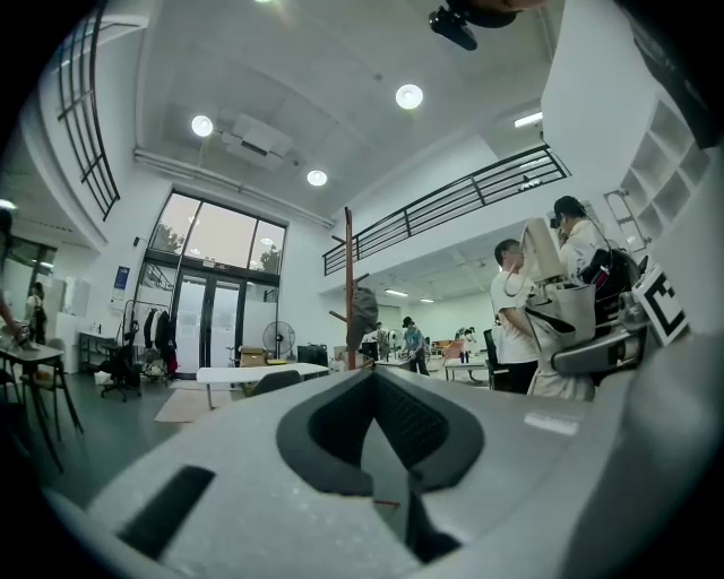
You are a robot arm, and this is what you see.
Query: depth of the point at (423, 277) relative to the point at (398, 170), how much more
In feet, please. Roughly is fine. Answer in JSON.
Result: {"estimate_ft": 3}
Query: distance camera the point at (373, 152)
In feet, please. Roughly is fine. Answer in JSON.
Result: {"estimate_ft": 12}
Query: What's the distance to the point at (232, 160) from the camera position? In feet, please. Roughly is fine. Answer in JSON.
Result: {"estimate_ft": 10}
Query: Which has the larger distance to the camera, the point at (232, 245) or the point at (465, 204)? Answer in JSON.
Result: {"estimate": "point at (232, 245)"}
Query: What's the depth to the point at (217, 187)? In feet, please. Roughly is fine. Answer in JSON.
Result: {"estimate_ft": 10}
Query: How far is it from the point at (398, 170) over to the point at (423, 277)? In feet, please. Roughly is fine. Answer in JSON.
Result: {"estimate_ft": 10}
